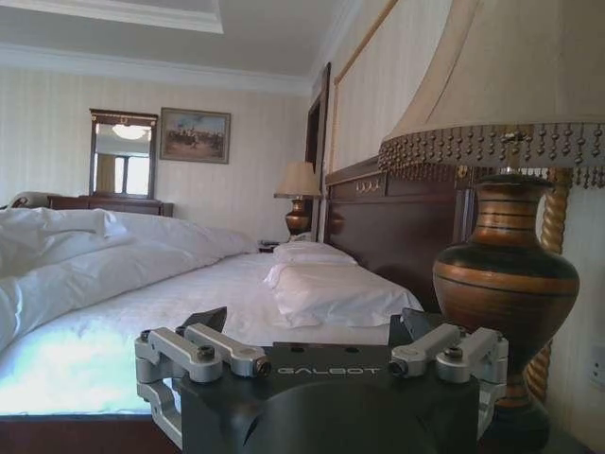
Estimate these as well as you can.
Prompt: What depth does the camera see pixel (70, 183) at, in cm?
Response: Approximately 422.0cm.

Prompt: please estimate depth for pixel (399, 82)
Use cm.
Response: About 165.9cm.

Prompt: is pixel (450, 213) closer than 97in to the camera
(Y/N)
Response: Y

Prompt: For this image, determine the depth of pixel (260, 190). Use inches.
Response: Roughly 176.7in from the viewpoint.

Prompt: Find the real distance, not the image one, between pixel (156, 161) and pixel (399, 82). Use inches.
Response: I'd say 133.6in.

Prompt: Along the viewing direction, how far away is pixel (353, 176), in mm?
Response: That's 2118mm.

